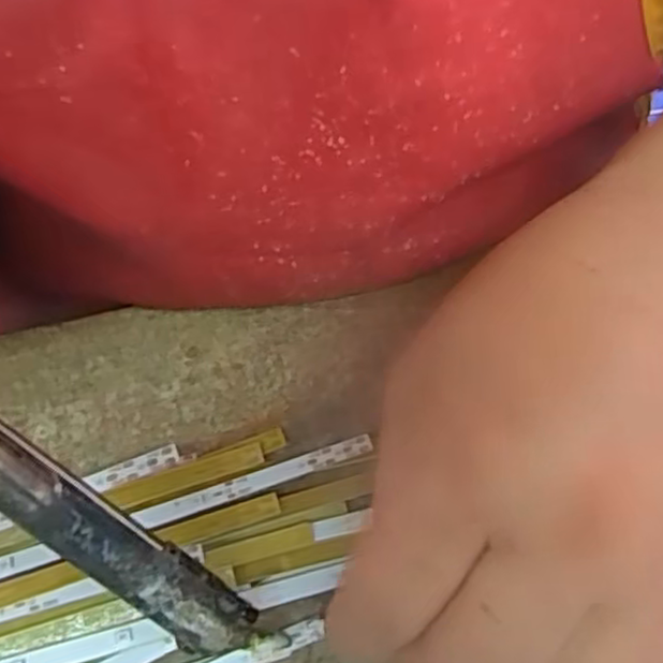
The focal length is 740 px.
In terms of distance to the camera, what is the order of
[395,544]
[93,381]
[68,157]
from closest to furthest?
[395,544], [68,157], [93,381]

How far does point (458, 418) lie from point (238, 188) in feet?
0.31

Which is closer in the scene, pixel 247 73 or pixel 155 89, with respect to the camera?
pixel 247 73

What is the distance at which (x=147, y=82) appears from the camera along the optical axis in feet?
0.66

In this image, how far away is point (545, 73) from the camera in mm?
206

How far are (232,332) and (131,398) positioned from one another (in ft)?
0.12

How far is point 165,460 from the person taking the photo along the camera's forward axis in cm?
21.7

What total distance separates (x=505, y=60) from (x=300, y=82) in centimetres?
5.9

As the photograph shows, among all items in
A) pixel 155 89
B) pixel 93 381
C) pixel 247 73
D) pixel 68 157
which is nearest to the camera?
pixel 247 73

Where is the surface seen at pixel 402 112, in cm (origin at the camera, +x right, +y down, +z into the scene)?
(1.9, -5.6, 18.8)

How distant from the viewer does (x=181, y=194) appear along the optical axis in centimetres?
21.0

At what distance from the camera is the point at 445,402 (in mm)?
147

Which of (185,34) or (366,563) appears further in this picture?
(185,34)

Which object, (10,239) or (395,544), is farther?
(10,239)

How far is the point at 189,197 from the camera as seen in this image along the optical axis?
0.21 metres

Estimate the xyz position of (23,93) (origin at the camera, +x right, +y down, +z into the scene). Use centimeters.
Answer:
(-8.2, -6.5, 21.4)

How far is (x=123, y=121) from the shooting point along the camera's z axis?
0.685 ft

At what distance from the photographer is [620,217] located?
0.525 ft

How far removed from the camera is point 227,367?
24.5 centimetres

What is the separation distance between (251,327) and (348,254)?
0.05 meters

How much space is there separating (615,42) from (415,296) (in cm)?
10.1

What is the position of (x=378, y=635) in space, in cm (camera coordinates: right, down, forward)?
(1.1, 6.5, 15.7)

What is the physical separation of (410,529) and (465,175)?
11.2cm
